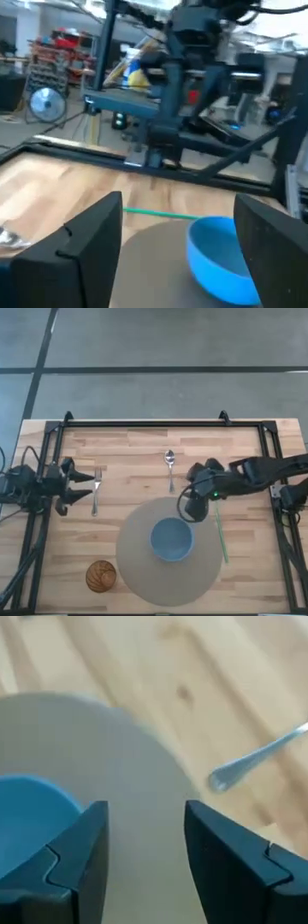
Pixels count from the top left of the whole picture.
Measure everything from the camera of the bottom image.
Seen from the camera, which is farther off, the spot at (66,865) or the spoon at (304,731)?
spoon at (304,731)

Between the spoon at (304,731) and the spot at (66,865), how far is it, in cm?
33.4

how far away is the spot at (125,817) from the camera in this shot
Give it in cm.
33.5

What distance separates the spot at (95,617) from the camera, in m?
0.401

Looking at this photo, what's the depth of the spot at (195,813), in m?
0.099

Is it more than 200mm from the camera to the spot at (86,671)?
yes

